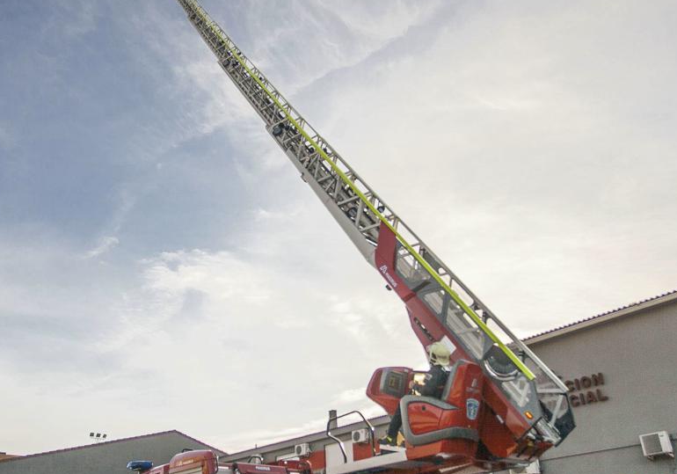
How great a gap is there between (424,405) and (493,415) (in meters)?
1.00

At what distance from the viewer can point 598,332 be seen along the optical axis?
17.0 meters

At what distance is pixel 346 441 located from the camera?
824cm

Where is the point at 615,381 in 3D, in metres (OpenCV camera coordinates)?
(8.11, 4.28, 16.42)

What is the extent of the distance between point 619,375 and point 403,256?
10522 millimetres

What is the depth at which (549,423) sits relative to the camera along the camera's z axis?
7219mm

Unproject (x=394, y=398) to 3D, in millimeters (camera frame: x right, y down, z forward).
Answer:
(790, 2335, 7795)

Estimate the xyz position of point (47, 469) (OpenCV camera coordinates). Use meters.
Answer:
(-14.60, 11.65, 25.83)

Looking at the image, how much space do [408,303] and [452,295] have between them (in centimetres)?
84

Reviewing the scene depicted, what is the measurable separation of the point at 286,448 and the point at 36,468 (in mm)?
13232

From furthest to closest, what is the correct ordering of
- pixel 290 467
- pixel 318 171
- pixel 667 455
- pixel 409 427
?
pixel 667 455 > pixel 318 171 > pixel 290 467 > pixel 409 427

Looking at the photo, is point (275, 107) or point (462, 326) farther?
point (275, 107)

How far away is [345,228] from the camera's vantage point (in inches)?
428

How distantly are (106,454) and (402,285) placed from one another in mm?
25249

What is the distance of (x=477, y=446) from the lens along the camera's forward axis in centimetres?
733

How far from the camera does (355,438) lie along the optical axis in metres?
7.86

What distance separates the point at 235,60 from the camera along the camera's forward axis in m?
15.8

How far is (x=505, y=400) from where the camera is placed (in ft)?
23.8

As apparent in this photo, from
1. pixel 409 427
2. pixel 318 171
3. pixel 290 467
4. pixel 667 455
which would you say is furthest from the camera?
pixel 667 455

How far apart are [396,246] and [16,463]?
82.7ft

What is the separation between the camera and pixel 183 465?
9.44 metres

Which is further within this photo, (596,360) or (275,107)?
(596,360)

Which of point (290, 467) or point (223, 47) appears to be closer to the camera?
point (290, 467)
